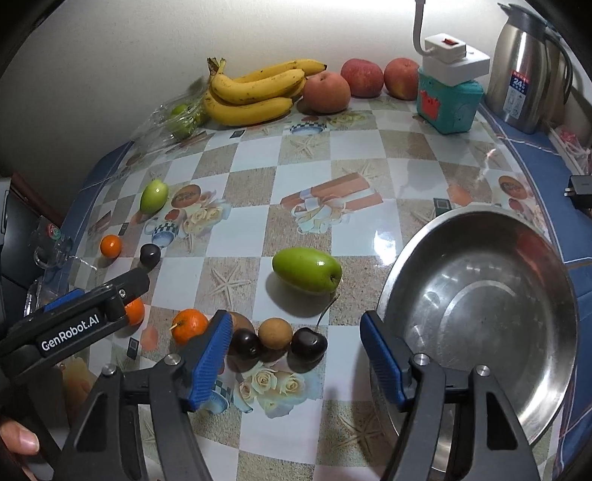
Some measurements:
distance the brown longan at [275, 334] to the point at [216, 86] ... 0.392 meters
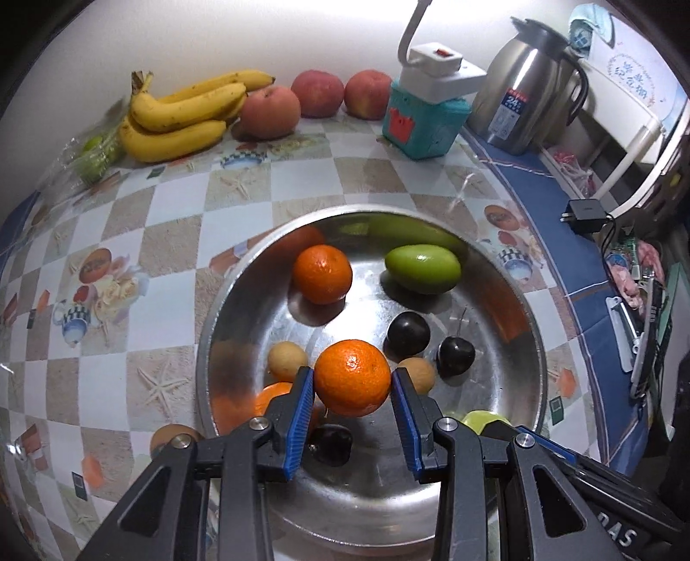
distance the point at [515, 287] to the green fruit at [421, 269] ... 0.084 meters
